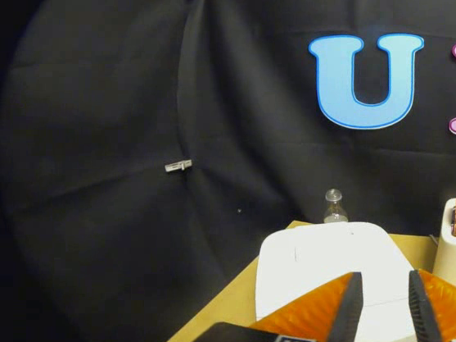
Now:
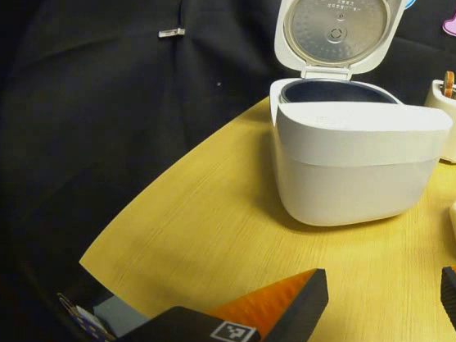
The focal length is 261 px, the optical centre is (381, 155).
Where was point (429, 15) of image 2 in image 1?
[431, 116]
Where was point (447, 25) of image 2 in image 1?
[454, 124]
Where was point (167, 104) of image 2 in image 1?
[192, 230]
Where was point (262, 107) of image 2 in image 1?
hidden
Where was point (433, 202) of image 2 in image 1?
out of view
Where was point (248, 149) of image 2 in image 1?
hidden
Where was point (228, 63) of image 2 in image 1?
[240, 192]
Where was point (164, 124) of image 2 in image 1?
[193, 248]
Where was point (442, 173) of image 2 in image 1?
out of view
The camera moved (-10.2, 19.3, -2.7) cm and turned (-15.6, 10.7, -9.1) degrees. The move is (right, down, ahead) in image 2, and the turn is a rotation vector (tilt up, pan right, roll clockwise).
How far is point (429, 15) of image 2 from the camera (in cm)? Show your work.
In image 1: (431, 116)
Lens distortion: too large to triangulate
Depth: about 68.1 cm
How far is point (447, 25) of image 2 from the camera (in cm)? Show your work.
In image 1: (454, 124)
Lens distortion: too large to triangulate
Depth: about 69.4 cm
